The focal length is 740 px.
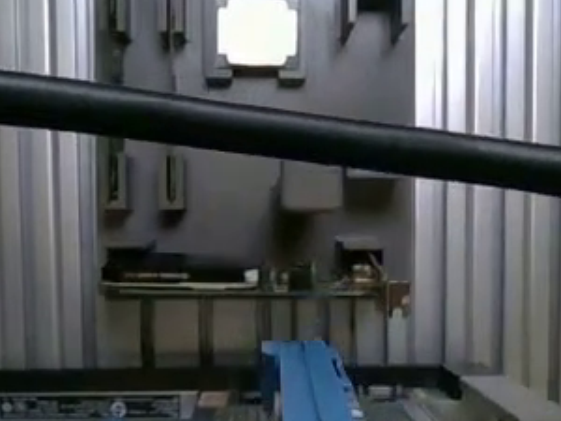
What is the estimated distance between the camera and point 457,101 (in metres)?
0.505

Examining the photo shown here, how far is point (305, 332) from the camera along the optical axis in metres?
0.496

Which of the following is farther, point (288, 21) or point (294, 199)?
point (288, 21)

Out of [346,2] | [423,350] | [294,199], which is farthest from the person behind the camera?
[423,350]

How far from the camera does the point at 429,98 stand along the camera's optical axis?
50.5 centimetres

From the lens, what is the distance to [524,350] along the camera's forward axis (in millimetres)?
501

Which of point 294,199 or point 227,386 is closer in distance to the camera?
point 294,199

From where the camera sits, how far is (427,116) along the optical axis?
50.4 centimetres

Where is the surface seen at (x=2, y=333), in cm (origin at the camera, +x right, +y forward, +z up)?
(-18.6, 48.4, -8.3)

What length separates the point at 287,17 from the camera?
1.584 ft

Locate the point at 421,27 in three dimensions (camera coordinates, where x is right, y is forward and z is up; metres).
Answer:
(0.094, 0.508, 0.121)

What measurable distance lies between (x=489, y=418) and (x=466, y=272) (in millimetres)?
139

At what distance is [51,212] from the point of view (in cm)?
49.1

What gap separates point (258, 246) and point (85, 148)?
13.3 cm

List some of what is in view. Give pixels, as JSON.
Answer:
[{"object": "black cable", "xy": [234, 124]}]

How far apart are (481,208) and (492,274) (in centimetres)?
4.5

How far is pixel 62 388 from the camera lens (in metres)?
0.473

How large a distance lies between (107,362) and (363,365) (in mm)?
172
